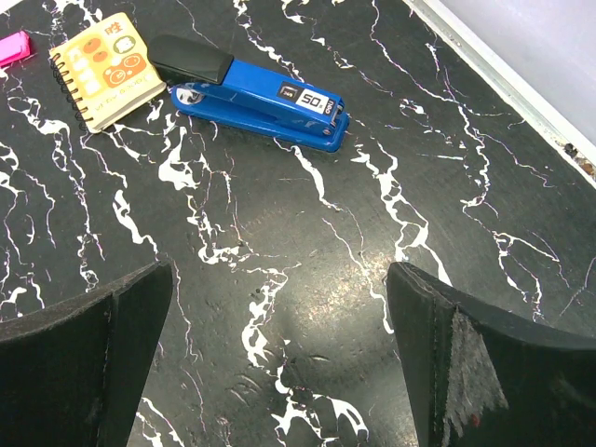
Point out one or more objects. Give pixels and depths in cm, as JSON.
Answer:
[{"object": "blue stapler", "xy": [251, 93], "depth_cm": 25.0}, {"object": "orange notebook", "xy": [107, 70], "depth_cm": 32.4}]

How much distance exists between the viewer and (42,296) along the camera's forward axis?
28.5 centimetres

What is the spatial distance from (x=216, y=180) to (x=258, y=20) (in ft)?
0.509

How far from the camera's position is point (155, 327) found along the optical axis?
0.424 ft

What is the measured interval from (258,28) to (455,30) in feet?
0.542

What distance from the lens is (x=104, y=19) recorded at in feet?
1.178

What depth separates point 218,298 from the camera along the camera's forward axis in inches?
10.26

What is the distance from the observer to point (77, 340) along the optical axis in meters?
0.082

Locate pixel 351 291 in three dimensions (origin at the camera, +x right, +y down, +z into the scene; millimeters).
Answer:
(36, 43, 246)

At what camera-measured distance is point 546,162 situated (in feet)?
0.812

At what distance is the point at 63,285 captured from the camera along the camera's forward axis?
285mm

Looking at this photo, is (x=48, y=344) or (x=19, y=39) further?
(x=19, y=39)

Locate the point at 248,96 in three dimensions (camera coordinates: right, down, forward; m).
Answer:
(-0.035, -0.090, 0.252)

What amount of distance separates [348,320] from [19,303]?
259 mm

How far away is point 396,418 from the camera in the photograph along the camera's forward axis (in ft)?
0.725

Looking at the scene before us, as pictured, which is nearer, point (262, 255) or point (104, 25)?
point (262, 255)

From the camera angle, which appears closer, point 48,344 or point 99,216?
point 48,344

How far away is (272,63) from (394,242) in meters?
0.182
